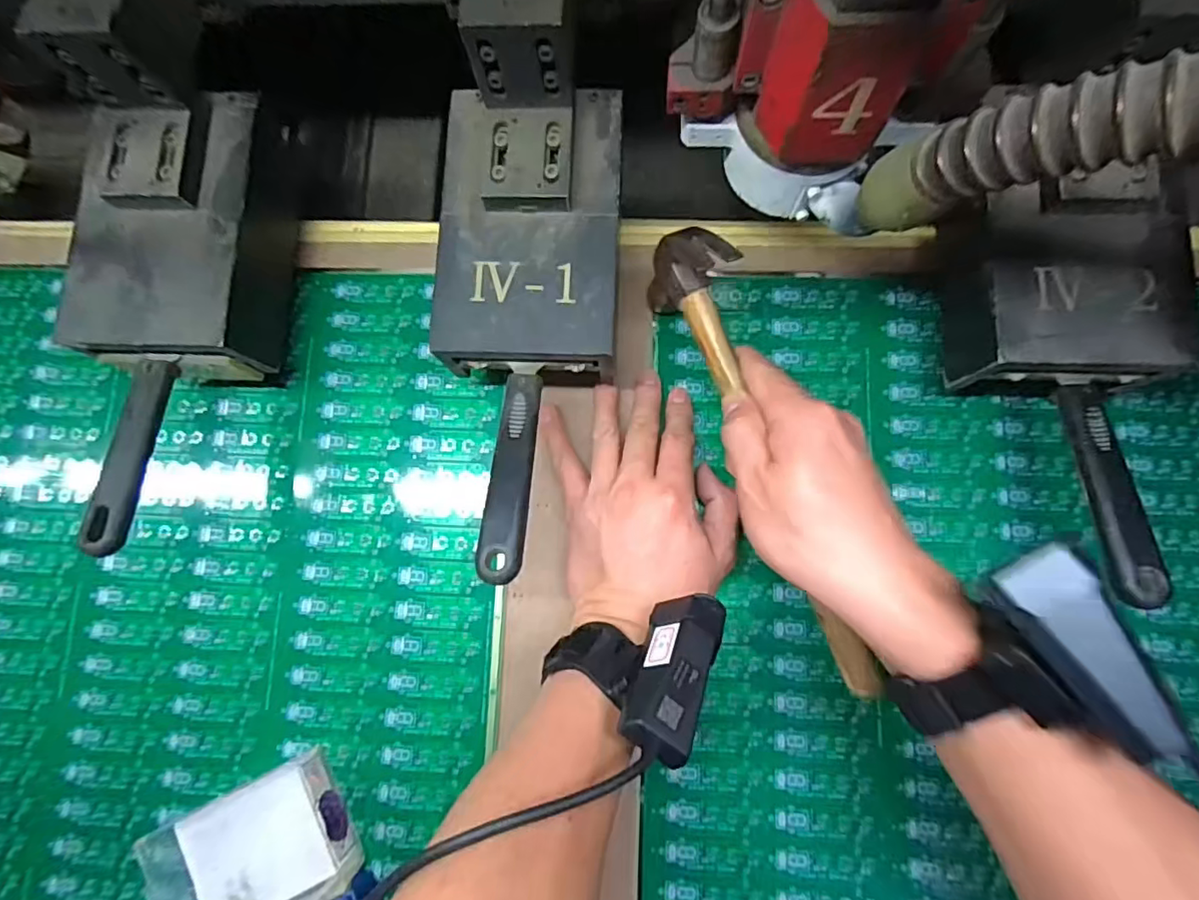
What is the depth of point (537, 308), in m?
0.303
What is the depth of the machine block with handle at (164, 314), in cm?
37.0
